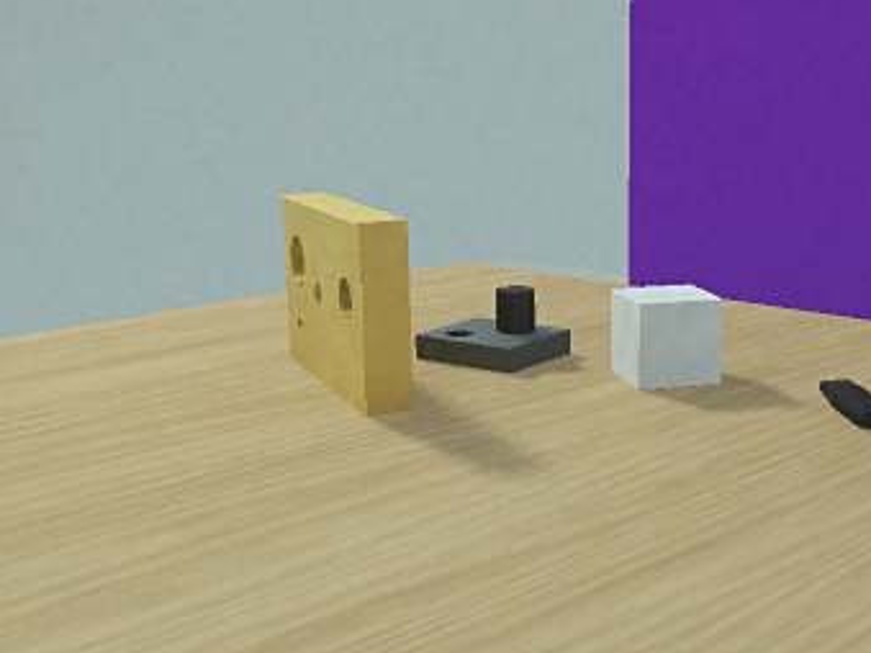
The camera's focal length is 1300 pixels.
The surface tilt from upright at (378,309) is 0°.
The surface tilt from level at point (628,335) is 90°.
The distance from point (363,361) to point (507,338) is 120 mm.
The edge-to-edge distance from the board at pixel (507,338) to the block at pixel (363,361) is 36 mm.
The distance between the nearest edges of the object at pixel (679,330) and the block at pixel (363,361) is 109 mm.
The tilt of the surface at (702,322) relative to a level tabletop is 90°.
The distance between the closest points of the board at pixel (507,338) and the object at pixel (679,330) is 39 mm.
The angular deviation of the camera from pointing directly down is 78°.
